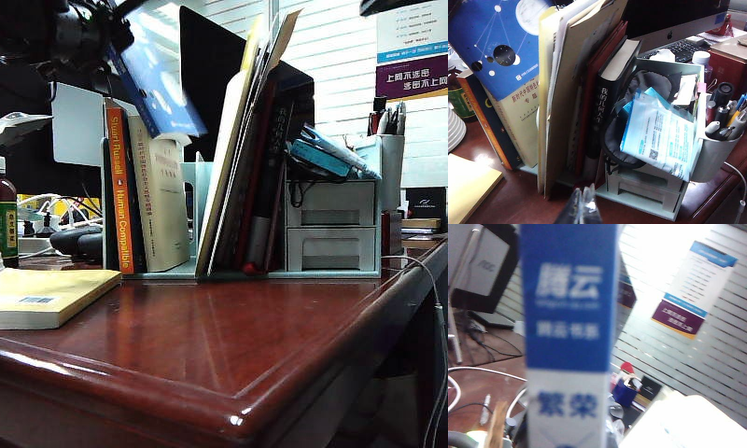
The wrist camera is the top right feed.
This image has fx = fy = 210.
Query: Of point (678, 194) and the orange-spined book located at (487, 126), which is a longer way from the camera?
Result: The orange-spined book located at (487, 126).
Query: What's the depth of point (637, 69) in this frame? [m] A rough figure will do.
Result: Approx. 0.41 m.
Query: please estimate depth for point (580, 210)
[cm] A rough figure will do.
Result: Approx. 9 cm.
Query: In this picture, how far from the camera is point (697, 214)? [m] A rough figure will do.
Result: Approx. 0.37 m.
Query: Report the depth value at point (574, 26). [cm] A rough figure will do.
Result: Approx. 18 cm.
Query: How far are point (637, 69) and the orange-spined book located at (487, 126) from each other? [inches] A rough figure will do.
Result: Approx. 11 in.
